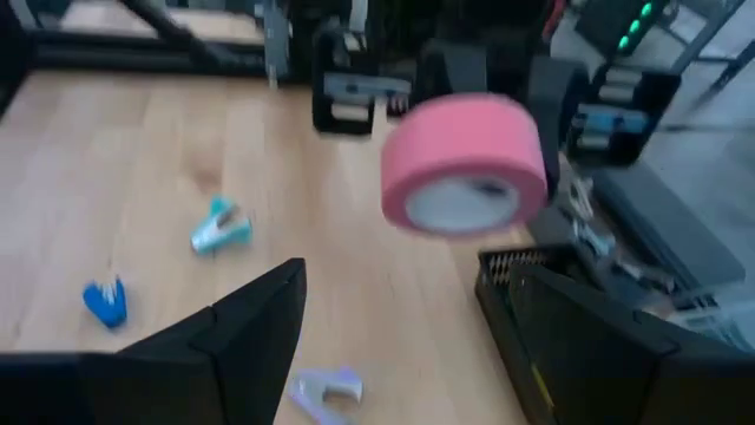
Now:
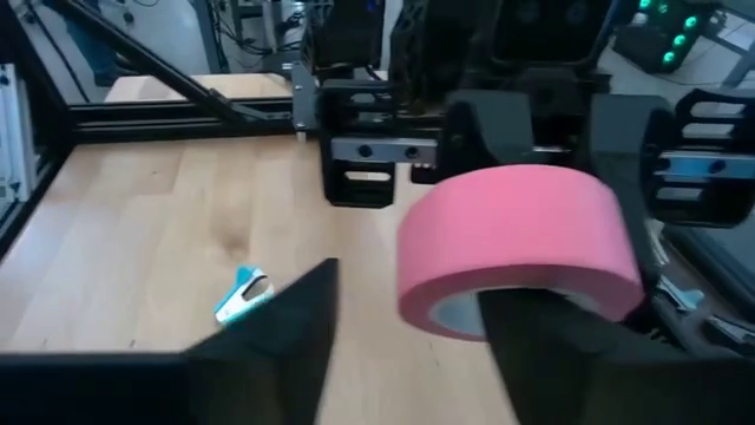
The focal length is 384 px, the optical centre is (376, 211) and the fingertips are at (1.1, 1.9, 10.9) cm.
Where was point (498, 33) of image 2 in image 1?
[466, 1]
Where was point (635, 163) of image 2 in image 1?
[558, 108]
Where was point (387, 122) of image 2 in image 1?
[370, 65]
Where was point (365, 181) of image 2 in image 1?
[347, 115]
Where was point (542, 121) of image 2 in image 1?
[495, 72]
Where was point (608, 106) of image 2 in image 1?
[543, 65]
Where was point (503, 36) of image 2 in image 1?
[470, 1]
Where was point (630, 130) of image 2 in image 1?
[557, 83]
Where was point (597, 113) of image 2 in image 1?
[535, 70]
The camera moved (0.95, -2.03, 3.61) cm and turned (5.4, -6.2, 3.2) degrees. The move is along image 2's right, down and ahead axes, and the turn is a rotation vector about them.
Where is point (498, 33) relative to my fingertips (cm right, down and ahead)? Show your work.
Match in image 1: (466, 1)
Lens distortion: small
With the camera's turn undone = (466, 1) rotated by (-5.4, 6.2, -3.2) degrees = (495, 35)
Parallax in x = 495 - 498 = -3 px, too small to triangulate
Depth by eye ~ 16.3 cm
Right of the camera = (x - centre x) * depth / focal length = (498 - 376) * 16.3 / 384 = 5.2 cm
Down from the camera = (y - centre y) * depth / focal length = (33 - 211) * 16.3 / 384 = -7.6 cm
Offset = (right, down, depth) - fingertips = (5.2, -7.6, 16.3) - (1.1, 1.9, 10.9) = (4.1, -9.5, 5.4) cm
Would closing now pinch that exact spot? no
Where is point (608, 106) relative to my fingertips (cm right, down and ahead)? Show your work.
Match in image 1: (543, 65)
Lens distortion: small
With the camera's turn undone = (543, 65) rotated by (-5.4, 6.2, -3.2) degrees = (581, 88)
Parallax in x = 581 - 608 = -27 px
Pixels from centre = 581 - 376 = 205 px
Depth = (focal length * move right - pixels from centre * move ahead) / parallax = (384 * 0.95 - 205 * 3.61) / (-27) = (364.8 - 740.05) / (-27) = -375.25 / (-27) = 13.9 cm
Right of the camera = (x - centre x) * depth / focal length = (608 - 376) * 13.9 / 384 = 8.4 cm
Down from the camera = (y - centre y) * depth / focal length = (106 - 211) * 13.9 / 384 = -3.8 cm
Offset = (right, down, depth) - fingertips = (8.4, -3.8, 13.9) - (1.1, 1.9, 10.9) = (7.3, -5.7, 3.0) cm
Would closing now pinch that exact spot? no
